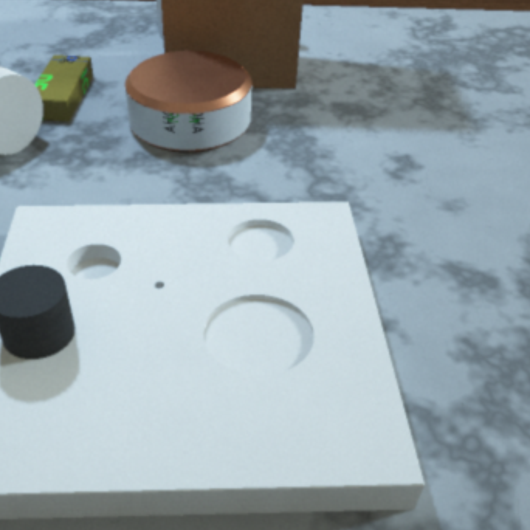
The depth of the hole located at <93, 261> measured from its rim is 9 millimetres.
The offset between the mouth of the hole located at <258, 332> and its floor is 3 millimetres.
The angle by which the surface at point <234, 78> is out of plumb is 89°.
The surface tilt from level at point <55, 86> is 0°.
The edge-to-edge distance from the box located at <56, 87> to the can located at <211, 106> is 42 millimetres.
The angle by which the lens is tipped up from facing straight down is 49°.
